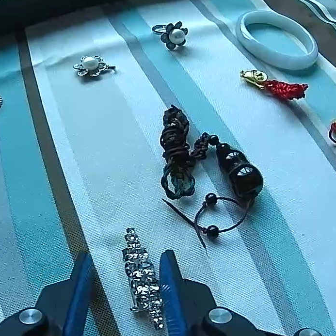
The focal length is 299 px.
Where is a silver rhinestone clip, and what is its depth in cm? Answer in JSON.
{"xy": [142, 286], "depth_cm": 12.2}
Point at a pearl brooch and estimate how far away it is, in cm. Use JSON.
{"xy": [91, 66], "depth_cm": 18.4}
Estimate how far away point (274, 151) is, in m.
0.153
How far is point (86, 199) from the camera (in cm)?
14.7
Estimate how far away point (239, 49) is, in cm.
19.3
